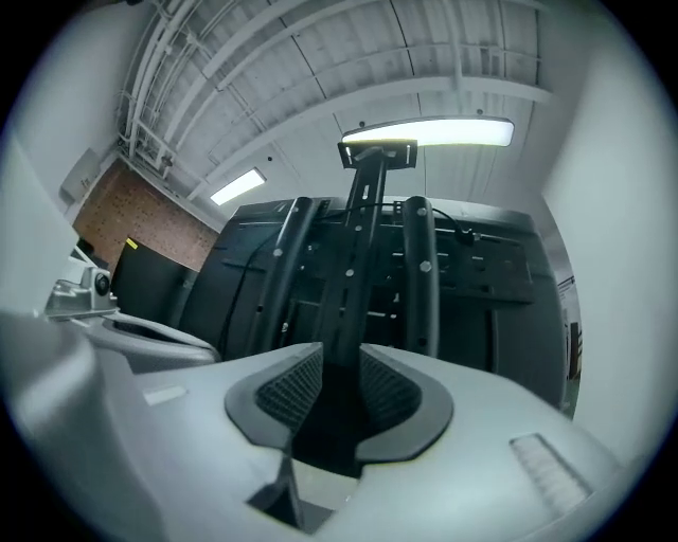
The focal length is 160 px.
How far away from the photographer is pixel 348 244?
27.7cm

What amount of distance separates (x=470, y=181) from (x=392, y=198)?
5.335ft

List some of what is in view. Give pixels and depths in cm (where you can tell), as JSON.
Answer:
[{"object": "long fluorescent lamp", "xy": [428, 132], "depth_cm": 76.4}, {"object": "ribbed white ceiling", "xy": [350, 64]}]

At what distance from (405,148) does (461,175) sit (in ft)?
4.819

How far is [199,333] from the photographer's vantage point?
0.358 m

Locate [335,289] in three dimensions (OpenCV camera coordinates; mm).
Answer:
(-10, 34, 247)

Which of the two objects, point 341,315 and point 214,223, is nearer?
point 341,315

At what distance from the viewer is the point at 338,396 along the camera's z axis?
216mm

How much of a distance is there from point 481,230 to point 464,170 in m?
1.545

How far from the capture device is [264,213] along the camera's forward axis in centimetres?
54.3

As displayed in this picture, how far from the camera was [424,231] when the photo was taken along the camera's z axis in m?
0.206

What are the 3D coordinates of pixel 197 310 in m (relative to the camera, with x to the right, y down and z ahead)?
(-0.468, 0.140, 0.404)

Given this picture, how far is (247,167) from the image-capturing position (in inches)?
68.31

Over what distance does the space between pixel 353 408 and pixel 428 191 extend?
2017 mm

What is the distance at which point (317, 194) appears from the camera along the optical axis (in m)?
2.036

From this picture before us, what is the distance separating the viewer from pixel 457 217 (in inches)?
14.35

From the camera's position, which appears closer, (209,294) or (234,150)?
(209,294)

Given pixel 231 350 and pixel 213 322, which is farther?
pixel 213 322
